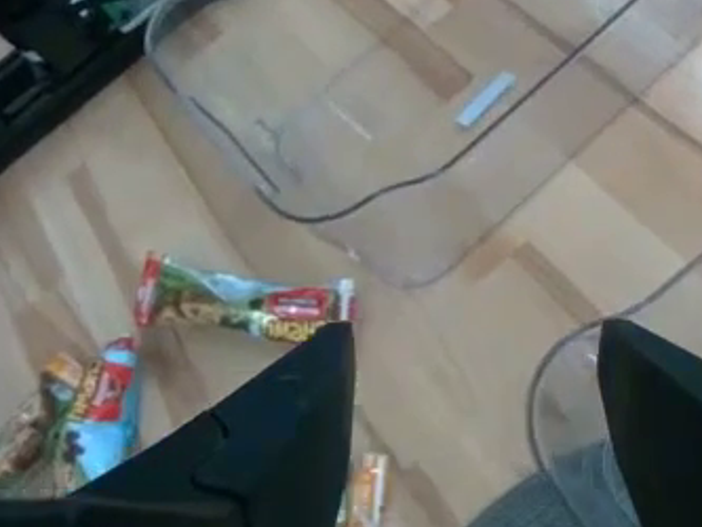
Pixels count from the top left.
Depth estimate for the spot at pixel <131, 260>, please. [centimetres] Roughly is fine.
Estimated at 43 cm.

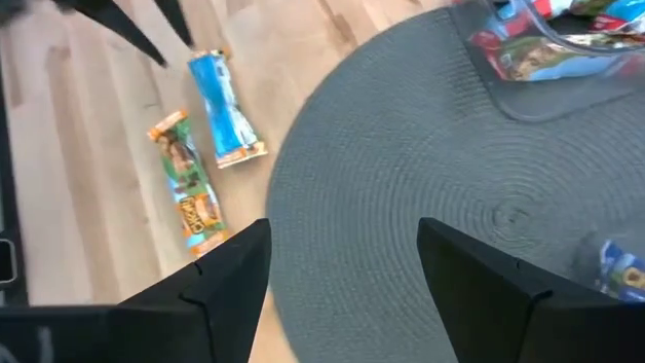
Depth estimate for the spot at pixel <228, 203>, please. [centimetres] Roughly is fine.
Estimated at 29 cm.

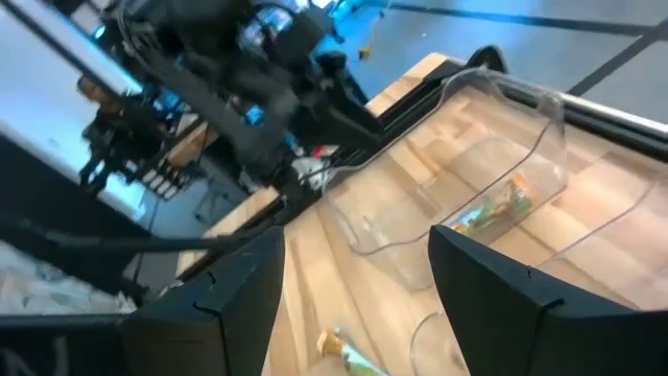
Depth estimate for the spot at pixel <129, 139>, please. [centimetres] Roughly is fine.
Estimated at 169 cm.

